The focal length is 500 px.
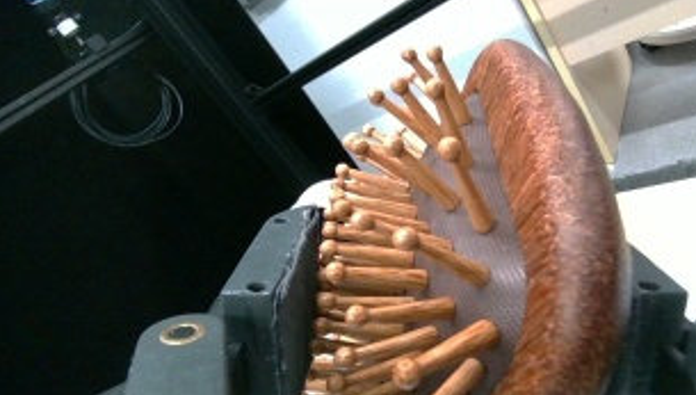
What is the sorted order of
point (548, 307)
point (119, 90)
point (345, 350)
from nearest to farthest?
point (548, 307), point (345, 350), point (119, 90)

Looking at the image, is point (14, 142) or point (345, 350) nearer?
point (345, 350)

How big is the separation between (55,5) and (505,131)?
1.434 m

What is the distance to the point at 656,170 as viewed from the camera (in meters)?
1.205

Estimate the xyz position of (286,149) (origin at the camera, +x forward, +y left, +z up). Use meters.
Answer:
(1.469, 0.175, 0.138)

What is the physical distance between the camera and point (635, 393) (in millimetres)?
74

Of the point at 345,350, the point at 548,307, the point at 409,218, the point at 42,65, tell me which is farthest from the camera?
the point at 42,65

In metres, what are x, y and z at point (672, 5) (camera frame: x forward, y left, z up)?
(1.058, -0.724, 0.429)

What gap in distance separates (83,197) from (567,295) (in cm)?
138.4

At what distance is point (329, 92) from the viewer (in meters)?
1.631

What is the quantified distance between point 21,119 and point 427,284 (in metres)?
1.290

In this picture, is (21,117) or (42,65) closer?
(21,117)

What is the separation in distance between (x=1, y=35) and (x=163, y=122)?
38.5 centimetres

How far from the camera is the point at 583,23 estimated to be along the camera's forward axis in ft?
3.834

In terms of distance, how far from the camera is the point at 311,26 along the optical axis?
148.3 cm

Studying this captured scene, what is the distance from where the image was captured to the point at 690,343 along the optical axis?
0.218 ft

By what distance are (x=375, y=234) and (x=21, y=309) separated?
129.9cm

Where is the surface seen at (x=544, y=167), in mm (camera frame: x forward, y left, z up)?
(70, -28, 4)

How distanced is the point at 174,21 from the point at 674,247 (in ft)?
4.325

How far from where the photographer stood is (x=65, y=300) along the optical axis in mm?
1212

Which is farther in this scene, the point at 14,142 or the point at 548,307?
the point at 14,142

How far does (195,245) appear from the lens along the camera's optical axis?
1424 millimetres

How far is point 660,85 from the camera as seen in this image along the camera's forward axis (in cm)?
147.3
